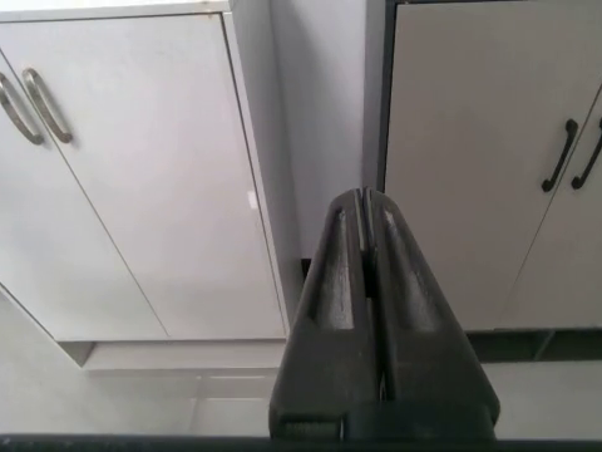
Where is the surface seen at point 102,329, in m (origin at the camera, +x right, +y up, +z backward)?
(-0.521, -0.273, -1.121)

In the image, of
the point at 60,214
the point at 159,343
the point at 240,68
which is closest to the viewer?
the point at 240,68

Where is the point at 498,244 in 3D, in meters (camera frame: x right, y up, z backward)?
(0.413, -0.038, -0.828)

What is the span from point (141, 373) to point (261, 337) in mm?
303

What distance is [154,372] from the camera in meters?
1.046

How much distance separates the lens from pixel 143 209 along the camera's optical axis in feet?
2.501

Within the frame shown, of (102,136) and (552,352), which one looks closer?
(102,136)

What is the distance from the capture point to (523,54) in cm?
52.9

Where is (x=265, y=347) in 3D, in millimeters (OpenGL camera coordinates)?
(-90, -312, -1068)

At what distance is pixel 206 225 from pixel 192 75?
11.91 inches

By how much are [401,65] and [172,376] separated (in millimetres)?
888

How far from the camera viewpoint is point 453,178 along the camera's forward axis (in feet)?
2.276

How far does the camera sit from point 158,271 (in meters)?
0.918

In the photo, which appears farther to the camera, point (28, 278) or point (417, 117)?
point (28, 278)

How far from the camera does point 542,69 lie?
54.4 centimetres

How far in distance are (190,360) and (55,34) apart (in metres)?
0.781

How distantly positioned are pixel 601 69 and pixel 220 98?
539 mm

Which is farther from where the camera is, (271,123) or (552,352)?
(552,352)

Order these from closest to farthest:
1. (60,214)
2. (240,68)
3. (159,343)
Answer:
(240,68) → (60,214) → (159,343)

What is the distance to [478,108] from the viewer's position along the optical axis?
0.592 meters

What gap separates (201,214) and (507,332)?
35.00 inches

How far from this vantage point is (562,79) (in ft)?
1.820

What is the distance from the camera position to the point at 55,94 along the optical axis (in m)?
0.595
